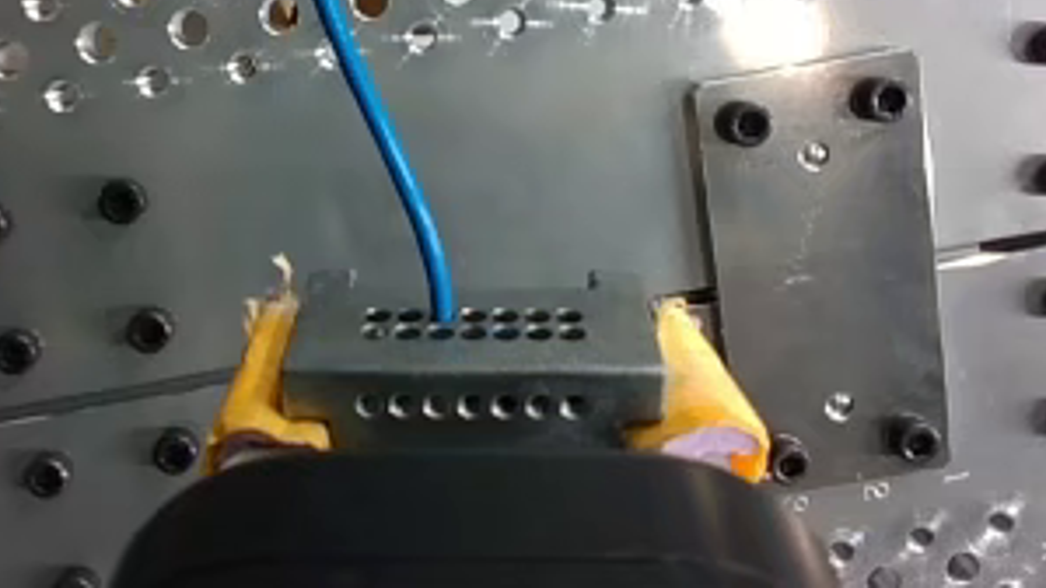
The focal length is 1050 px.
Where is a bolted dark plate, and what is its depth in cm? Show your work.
Pixel: (809, 257)
Endpoints: (798, 64), (850, 481)
Span in pixels = √((850 - 798)² + (481 - 64)²) = 420 px
Physical span ≈ 10.0 cm
Distance = focal length × physical span / span in pixels = 1050 × 10.0 / 420 = 25.0 cm
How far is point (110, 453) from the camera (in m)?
0.248
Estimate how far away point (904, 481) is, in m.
0.257
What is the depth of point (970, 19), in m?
0.238
